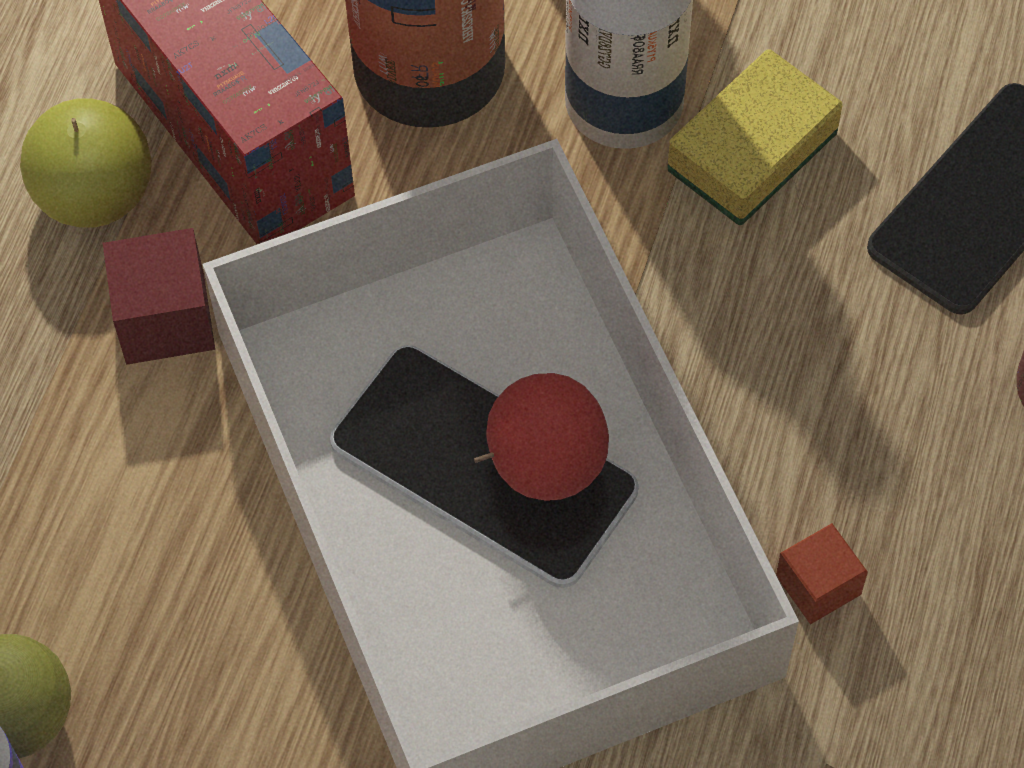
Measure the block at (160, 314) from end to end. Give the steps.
Real size: about 6.8 cm
Opposite edges: (148, 235), (168, 357)
Apparent size = sqrt((168 - 148)^2 + (357 - 235)^2) = 124 px
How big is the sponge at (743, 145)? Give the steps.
Real size: about 9.1 cm
Opposite edges: (696, 191), (812, 80)
Apparent size = sqrt((812 - 696)^2 + (191 - 80)^2) = 161 px
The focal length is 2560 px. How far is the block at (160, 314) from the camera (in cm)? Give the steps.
Distance = focal length * real size / apparent size = 2560 * 6.8 / 124 = 140.4 cm
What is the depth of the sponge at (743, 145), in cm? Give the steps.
Distance = focal length * real size / apparent size = 2560 * 9.1 / 161 = 144.7 cm
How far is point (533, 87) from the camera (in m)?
1.469
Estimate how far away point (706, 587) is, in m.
1.320
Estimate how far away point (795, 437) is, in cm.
136.5
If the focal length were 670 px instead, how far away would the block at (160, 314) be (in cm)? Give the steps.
Distance = focal length * real size / apparent size = 670 * 6.8 / 124 = 36.7 cm
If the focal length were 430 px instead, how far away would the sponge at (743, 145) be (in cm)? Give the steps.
Distance = focal length * real size / apparent size = 430 * 9.1 / 161 = 24.3 cm
